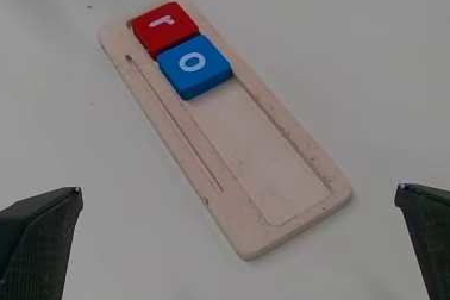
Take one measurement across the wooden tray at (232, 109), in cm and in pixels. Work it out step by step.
Real size ≈ 6.1 cm
Opposite edges: (170, 151), (266, 87)
Size in pixels = sqrt((266 - 170)^2 + (151 - 87)^2) = 115 px
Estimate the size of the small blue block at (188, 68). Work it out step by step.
Real size ≈ 3.2 cm
Opposite edges: (168, 79), (220, 53)
Size in pixels = sqrt((220 - 168)^2 + (79 - 53)^2) = 58 px
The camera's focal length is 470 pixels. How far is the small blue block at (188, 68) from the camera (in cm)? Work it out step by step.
Distance = focal length * real size / size in pixels = 470 * 3.2 / 58 = 25.9 cm
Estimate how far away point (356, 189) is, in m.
0.211
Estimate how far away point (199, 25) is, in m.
0.274
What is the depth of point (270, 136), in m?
0.230
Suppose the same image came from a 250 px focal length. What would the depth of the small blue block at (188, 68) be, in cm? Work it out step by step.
Distance = focal length * real size / size in pixels = 250 * 3.2 / 58 = 13.8 cm
